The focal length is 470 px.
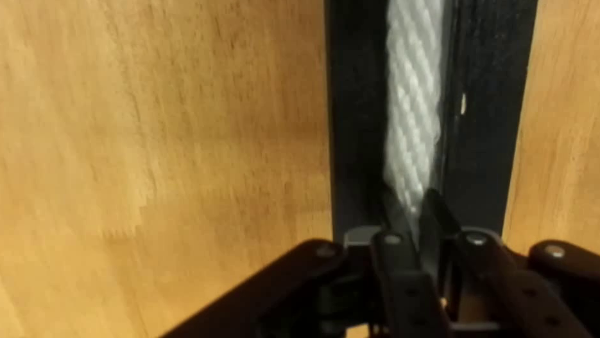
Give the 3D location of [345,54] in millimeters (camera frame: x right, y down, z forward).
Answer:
(15, -37, 151)

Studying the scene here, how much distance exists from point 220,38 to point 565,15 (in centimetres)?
15.3

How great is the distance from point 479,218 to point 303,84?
95 mm

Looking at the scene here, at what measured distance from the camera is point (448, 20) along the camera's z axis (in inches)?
5.68

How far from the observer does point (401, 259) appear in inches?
4.58

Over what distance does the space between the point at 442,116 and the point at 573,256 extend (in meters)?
0.062

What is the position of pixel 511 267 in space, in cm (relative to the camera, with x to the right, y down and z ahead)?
(4.9, 2.3, 10.7)

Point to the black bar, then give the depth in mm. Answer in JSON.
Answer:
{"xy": [493, 97], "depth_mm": 157}

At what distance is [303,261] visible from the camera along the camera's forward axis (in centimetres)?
11.5

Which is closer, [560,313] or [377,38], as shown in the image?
[560,313]

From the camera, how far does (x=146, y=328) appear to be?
27.2 cm

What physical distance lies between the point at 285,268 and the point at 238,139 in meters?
0.120

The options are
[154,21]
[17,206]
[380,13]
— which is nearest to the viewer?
[380,13]

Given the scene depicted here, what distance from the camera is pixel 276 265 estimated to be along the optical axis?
0.378 ft

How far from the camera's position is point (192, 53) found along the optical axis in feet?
0.673

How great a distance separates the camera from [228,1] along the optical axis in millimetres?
197

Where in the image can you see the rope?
(415,66)

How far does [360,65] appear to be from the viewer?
15.3cm

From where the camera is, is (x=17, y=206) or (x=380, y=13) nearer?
(x=380, y=13)
